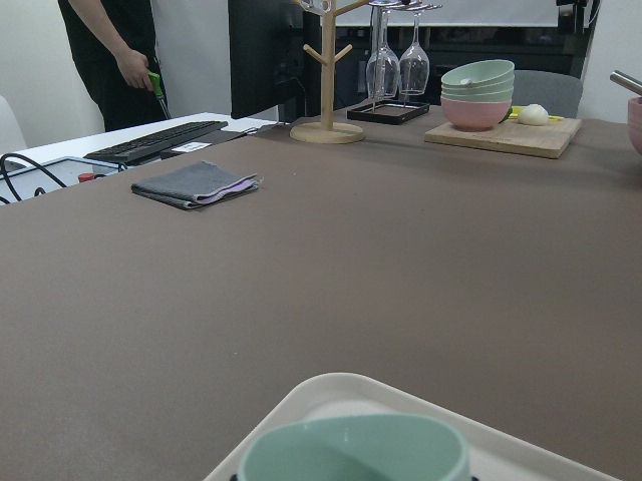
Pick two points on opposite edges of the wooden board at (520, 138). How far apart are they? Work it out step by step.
True size: about 24.5 cm
Opposite edges: (434, 142), (572, 137)
Apparent size = sqrt((572 - 434)^2 + (142 - 137)^2) = 138 px
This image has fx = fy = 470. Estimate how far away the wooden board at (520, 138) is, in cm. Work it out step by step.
Distance = focal length * true size / apparent size = 470 * 24.5 / 138 = 83.4 cm
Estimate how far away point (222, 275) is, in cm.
41.3
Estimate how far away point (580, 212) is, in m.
0.556
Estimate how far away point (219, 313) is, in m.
0.359
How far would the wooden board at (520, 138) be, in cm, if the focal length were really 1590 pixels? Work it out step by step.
Distance = focal length * true size / apparent size = 1590 * 24.5 / 138 = 282.3 cm
